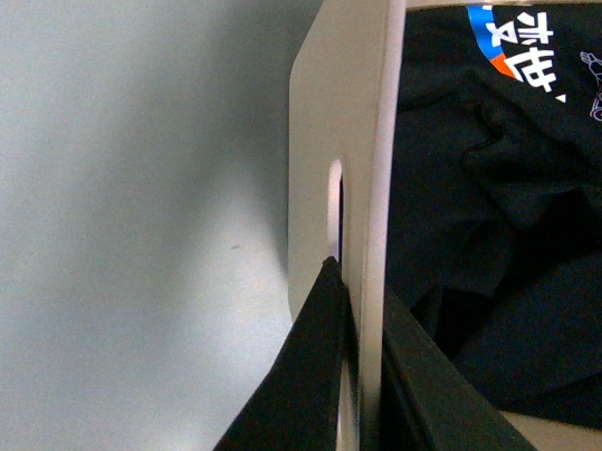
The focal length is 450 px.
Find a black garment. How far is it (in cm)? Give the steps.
Location: (523, 233)
Endpoints: (521, 7), (521, 412)
Apparent span = 412 − 7 = 405 px
Real span ≈ 24.6 cm
Distance = focal length × real span / apparent span = 450 × 24.6 / 405 = 27.3 cm
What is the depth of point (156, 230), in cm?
33.3
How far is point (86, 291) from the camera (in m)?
0.331
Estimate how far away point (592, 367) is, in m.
0.265
